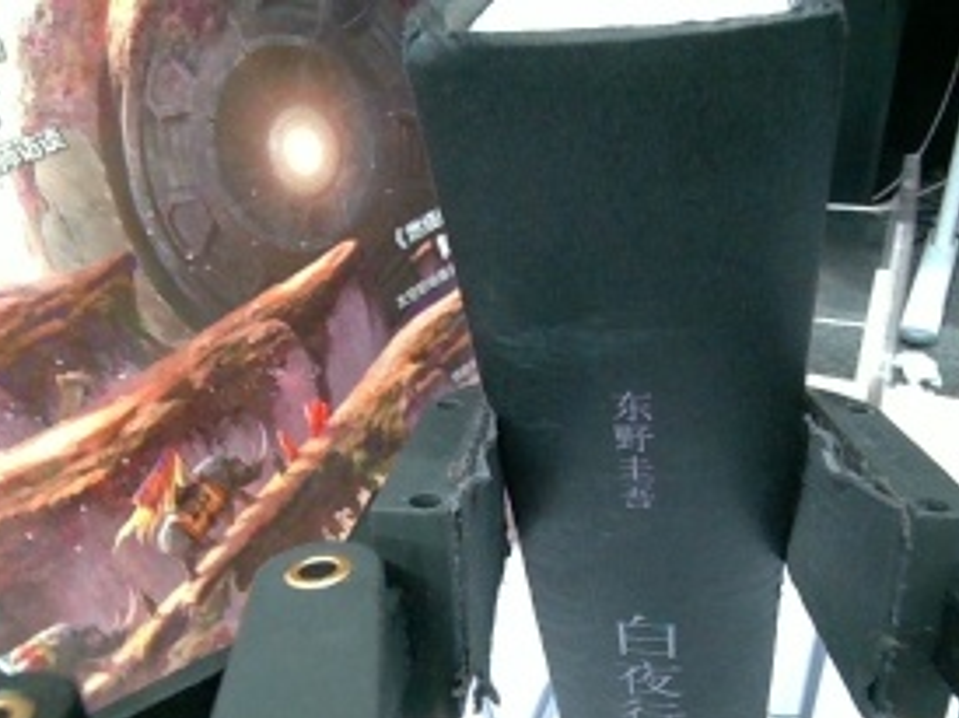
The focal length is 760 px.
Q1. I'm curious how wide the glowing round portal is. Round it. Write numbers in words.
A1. two centimetres

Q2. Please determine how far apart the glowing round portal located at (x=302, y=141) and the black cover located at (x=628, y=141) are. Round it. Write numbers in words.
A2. sixteen centimetres

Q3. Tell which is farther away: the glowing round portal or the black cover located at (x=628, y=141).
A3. the glowing round portal

